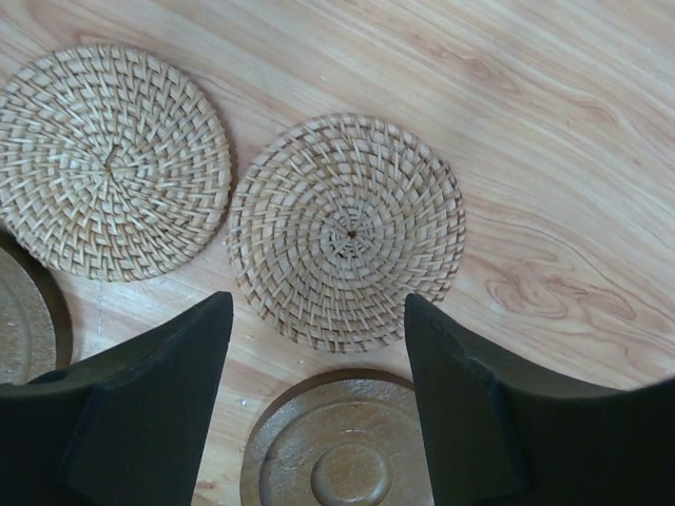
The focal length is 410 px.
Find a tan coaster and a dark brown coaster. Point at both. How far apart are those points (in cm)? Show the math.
Tan coaster: at (349, 226), depth ~ 18.3 cm
Dark brown coaster: at (338, 453), depth ~ 19.9 cm
Offset in the image plane ~ 11.0 cm
Depth offset = 19.9 - 18.3 = 1.6 cm
Total distance = sqrt(offset in the image plane**2 + depth offset**2) = sqrt(11.0**2 + 1.6**2) = 11.1 cm
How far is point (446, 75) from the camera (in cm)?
18.0
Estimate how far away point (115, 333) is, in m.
0.186
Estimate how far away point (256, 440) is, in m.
0.195
